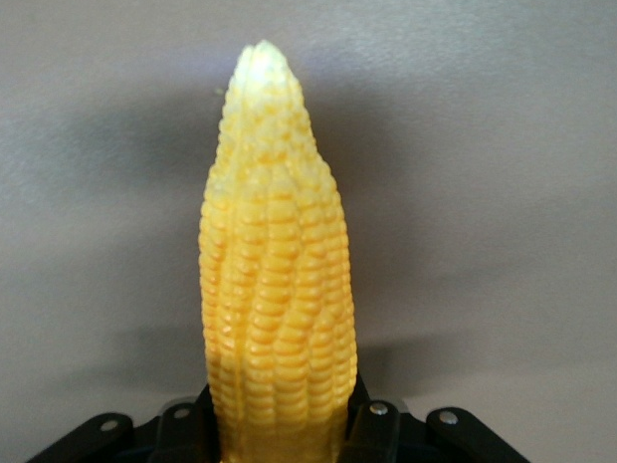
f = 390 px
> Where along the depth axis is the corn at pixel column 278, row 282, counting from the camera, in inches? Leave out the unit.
3.8
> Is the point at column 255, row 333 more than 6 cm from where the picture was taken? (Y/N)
Y.
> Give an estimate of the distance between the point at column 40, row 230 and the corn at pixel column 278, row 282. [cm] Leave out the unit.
10.0
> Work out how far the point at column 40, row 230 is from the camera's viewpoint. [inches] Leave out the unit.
5.5
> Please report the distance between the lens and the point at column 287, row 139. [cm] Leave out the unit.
9.7
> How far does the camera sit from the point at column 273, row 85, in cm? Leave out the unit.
9.8
